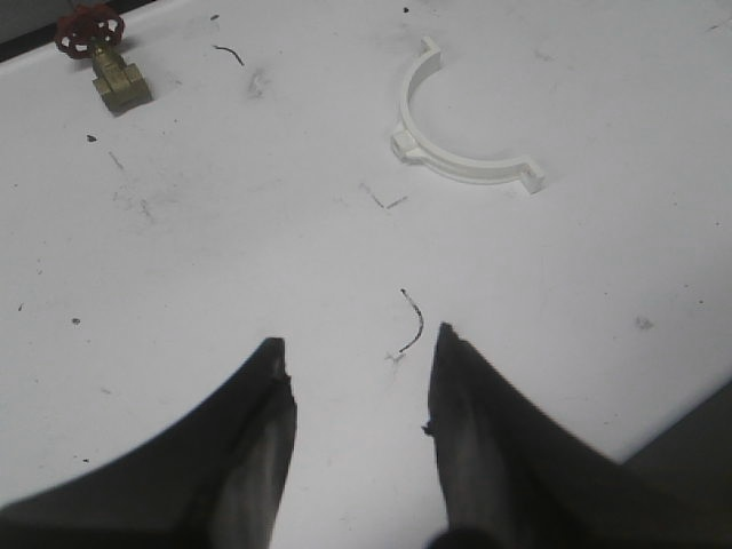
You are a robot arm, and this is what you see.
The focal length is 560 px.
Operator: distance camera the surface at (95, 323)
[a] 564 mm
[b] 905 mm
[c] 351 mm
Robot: [c]
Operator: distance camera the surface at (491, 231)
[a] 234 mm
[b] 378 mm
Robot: [b]
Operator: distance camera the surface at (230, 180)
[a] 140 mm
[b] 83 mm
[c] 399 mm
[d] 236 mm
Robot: [c]
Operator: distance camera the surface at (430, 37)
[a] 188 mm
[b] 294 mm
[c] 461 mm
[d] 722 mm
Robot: [c]
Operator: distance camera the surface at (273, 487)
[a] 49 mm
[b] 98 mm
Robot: [b]
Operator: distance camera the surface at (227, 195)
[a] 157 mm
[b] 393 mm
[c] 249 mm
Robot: [b]
